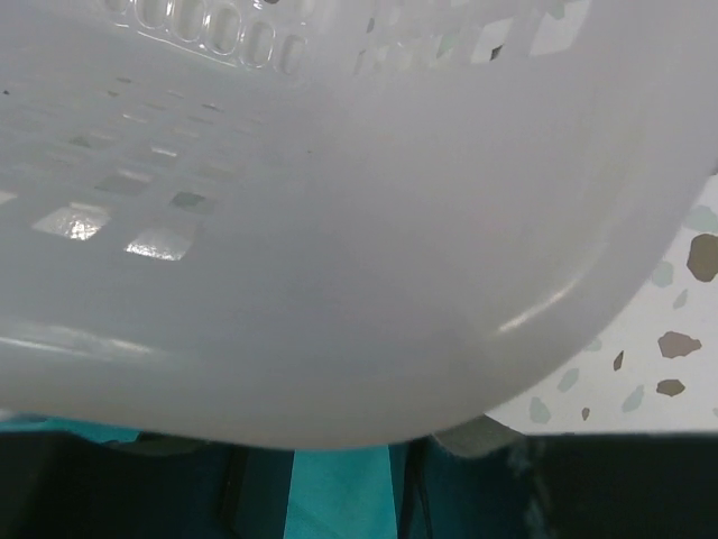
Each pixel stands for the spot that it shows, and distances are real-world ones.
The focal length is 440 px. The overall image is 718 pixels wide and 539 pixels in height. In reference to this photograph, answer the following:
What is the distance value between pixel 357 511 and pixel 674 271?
0.522ft

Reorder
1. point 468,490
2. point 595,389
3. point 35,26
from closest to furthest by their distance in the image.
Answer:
point 468,490, point 35,26, point 595,389

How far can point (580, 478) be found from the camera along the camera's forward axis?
31 mm

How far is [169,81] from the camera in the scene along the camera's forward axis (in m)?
0.136

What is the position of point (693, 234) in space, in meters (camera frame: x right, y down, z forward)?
(0.126, -0.015, 0.166)

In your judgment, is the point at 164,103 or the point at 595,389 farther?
the point at 595,389

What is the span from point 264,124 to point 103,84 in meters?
0.046

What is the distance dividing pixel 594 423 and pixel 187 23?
0.725 ft

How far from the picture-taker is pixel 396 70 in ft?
0.465

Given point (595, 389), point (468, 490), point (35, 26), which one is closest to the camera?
point (468, 490)

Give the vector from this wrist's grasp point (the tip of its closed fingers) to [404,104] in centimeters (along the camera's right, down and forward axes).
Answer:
(2.0, -7.7, -1.0)

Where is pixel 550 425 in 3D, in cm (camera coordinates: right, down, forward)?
(7.8, 6.4, 18.4)

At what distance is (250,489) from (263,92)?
132 millimetres

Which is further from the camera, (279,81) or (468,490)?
(279,81)

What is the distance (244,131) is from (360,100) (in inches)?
1.59

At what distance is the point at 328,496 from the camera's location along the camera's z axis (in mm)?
175

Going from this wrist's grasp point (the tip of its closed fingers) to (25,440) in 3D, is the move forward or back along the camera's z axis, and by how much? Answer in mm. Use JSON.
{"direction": "back", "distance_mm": 115}

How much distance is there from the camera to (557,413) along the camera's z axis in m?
0.183

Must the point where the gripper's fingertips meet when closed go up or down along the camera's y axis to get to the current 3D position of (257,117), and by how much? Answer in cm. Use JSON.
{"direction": "up", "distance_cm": 7.4}

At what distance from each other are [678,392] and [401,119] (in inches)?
6.63

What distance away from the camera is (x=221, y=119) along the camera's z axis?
132 millimetres

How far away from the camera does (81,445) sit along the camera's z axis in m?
0.033

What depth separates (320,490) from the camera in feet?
0.566

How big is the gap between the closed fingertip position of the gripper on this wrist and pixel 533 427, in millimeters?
95

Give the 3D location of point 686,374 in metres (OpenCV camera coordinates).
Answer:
(0.138, 0.044, 0.186)

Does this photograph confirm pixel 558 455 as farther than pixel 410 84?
No

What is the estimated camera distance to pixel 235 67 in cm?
15.1
